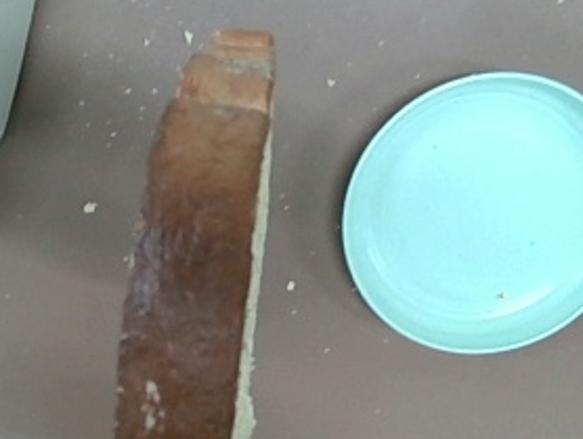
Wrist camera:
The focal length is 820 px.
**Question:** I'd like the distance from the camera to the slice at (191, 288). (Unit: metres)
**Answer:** about 0.114 metres

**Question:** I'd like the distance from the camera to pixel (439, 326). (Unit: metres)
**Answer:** about 0.590 metres

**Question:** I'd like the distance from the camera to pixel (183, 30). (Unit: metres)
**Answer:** about 0.521 metres

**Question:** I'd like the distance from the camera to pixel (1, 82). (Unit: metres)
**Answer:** about 0.460 metres

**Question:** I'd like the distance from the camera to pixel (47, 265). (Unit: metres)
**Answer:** about 0.562 metres

